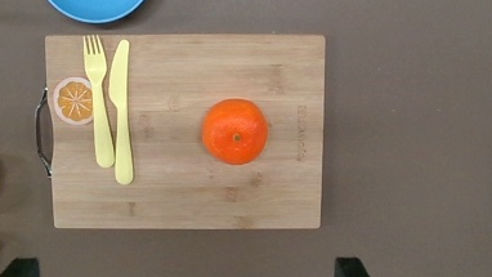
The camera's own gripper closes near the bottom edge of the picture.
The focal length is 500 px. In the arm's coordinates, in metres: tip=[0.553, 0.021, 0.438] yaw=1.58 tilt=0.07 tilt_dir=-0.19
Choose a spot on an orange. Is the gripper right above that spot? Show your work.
Orange: pixel (235, 125)
Where the gripper would land: (217, 76)
Error right in the image ≈ 0.021 m
Error up in the image ≈ -0.045 m
Image right, in the arm's axes = (cos(yaw), sin(yaw)) = (cos(1.58), sin(1.58)) = (-0.009, 1.000)
Image up, in the arm's axes = (-sin(yaw), cos(yaw)) = (-1.000, -0.009)
Move = error right · image right + error up · image up = 0.021 · (-0.009, 1.000) + (-0.045) · (-1.000, -0.009) = (0.045, 0.021) m
Target = tip + move = (0.553, 0.021) + (0.045, 0.021) = (0.598, 0.042) m
Distance to move = √(0.045² + 0.021²) = 0.050 m
Lined up (within 0.02 m)? 0.050 ≥ 0.02, so no
